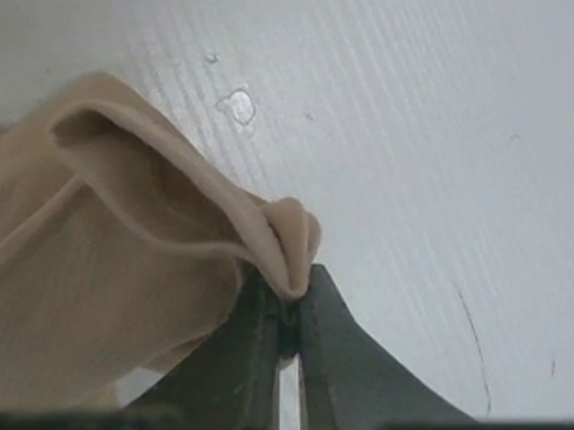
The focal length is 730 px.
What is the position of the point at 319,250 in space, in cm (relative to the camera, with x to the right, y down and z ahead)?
(1.0, 1.1, 23.5)

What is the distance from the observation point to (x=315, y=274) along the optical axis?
14.1 centimetres

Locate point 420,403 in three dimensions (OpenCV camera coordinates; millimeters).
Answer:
(15, 21, 82)

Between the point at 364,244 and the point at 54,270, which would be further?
the point at 364,244

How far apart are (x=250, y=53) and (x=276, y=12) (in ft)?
0.05

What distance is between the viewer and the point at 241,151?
0.23 metres

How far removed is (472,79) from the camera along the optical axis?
0.810 ft

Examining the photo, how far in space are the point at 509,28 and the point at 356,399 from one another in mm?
198

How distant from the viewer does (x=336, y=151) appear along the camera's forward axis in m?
0.24

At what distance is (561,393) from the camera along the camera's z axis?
0.27m

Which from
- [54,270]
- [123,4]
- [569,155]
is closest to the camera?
[54,270]

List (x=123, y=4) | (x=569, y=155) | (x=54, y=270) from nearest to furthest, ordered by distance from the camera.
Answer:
(x=54, y=270) → (x=123, y=4) → (x=569, y=155)

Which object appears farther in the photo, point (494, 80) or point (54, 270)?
point (494, 80)

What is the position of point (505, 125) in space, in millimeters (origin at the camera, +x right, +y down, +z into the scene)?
(75, -31, 251)

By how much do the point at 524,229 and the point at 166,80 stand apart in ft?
0.43

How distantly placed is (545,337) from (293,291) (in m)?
0.16

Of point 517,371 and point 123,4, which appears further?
point 517,371

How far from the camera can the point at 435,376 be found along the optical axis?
0.25 metres

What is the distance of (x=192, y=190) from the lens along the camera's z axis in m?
0.17

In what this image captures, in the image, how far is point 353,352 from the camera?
0.10m

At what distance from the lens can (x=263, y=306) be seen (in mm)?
121

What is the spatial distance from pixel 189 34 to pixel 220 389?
6.26 inches

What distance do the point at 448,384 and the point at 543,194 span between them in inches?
2.90
